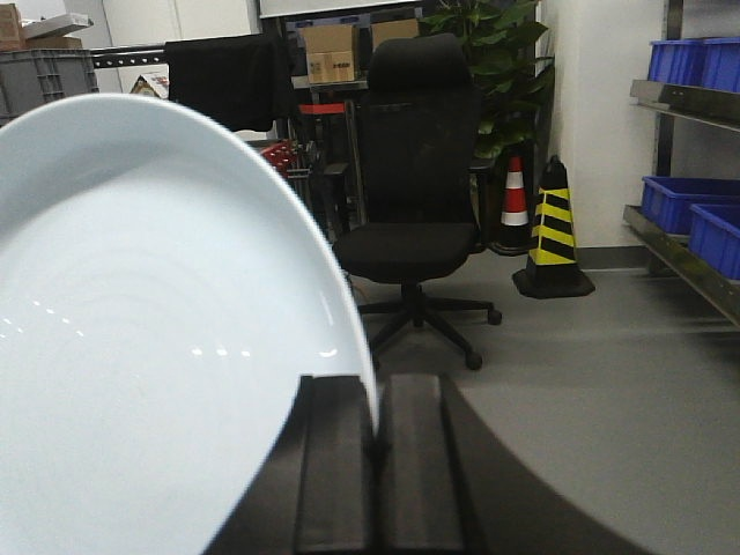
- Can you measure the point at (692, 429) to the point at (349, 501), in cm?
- about 185.9 centimetres
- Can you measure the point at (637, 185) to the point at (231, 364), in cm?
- about 269.5 centimetres
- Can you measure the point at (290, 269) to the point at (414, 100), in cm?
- about 211.0 centimetres
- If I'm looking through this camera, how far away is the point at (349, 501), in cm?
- about 7.8 centimetres
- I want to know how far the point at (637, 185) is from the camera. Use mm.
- about 2538 millimetres
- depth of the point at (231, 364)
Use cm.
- about 15.6 centimetres
